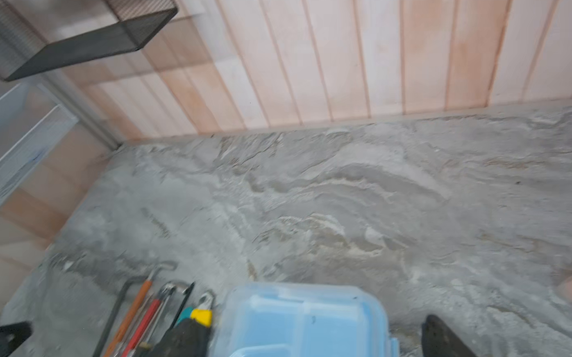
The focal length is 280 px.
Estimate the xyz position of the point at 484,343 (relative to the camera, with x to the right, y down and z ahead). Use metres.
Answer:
(0.206, 0.160, 0.271)

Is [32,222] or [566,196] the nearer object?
[566,196]

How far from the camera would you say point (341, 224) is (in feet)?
1.34

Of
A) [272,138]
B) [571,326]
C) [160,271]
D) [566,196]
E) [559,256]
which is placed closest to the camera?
[571,326]

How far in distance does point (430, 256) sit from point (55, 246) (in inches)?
28.64

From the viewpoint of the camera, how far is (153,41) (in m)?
0.55

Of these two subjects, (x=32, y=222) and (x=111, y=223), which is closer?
(x=111, y=223)

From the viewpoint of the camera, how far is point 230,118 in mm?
649

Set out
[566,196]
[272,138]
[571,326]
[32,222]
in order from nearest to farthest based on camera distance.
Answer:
[571,326] < [566,196] < [272,138] < [32,222]

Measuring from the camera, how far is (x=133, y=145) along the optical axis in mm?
764

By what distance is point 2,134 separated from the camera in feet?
1.93

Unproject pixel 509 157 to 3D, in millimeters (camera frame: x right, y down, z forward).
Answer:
(321, -29, 373)

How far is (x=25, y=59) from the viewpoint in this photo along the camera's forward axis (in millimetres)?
528

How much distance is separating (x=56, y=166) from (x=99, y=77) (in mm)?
235

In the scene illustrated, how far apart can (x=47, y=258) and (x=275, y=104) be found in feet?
1.84

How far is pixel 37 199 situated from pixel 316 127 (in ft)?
2.18

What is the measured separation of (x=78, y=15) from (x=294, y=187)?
1.666 feet

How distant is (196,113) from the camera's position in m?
0.67

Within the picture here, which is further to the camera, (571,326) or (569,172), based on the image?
(569,172)

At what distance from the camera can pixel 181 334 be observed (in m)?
0.09

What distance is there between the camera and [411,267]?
33.9 centimetres

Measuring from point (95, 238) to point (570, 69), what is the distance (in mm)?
883

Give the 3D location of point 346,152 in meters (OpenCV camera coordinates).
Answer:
(0.109, -0.044, 0.486)
